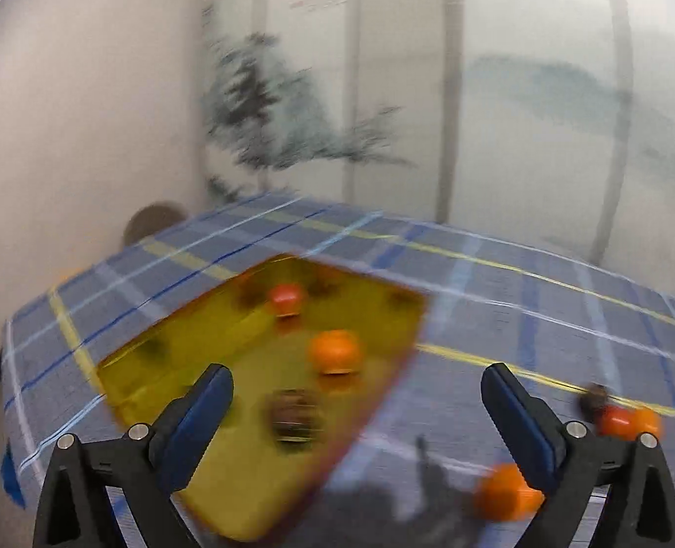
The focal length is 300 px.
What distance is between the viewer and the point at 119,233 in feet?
4.467

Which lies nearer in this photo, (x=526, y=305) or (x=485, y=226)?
(x=526, y=305)

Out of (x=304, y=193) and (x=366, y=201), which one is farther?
(x=304, y=193)

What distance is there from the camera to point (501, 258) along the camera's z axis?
0.429 metres

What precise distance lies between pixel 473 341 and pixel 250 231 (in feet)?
1.372

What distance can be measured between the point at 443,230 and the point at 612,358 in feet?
1.205

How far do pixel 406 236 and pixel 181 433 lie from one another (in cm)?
47.2

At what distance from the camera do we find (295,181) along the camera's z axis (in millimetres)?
1373

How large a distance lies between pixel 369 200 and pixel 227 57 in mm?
1134

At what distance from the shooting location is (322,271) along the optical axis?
1.014 ft

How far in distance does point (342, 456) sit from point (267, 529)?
0.235 ft

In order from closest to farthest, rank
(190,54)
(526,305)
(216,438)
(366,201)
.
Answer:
(216,438), (526,305), (366,201), (190,54)

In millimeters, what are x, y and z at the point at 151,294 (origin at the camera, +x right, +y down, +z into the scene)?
(-246, 26, 347)

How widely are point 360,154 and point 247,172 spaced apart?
2.306ft

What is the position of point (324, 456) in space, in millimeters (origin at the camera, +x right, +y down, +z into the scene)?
(-10, 120, 173)

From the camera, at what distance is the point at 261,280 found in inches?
12.37

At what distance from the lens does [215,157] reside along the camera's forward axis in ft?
5.242

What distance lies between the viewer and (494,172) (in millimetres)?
725

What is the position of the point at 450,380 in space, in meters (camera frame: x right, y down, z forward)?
(0.093, 0.089, 0.228)

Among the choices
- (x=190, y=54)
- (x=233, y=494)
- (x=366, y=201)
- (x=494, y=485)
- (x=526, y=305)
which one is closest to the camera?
(x=494, y=485)

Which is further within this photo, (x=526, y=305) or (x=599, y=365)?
(x=526, y=305)

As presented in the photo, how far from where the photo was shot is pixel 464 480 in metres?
0.148

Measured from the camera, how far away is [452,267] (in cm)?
40.3
